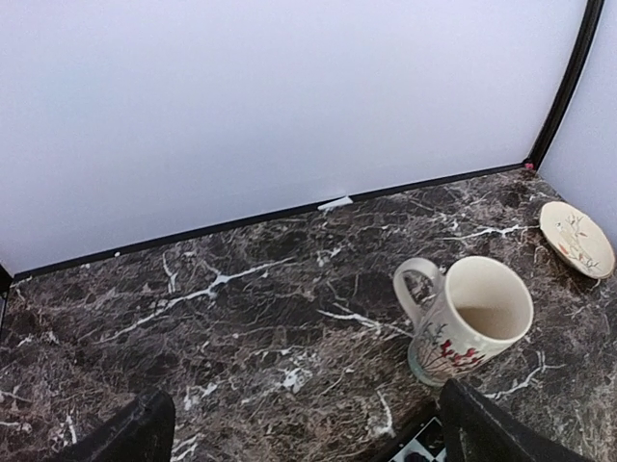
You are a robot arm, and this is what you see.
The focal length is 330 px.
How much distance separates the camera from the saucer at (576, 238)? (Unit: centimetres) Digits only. 49.6
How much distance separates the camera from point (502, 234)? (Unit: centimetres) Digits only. 50.8
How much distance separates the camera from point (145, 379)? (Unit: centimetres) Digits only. 32.4
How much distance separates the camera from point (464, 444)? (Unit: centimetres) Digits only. 7.4
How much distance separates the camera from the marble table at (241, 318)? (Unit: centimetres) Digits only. 39.0
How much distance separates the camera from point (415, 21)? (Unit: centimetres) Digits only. 37.3
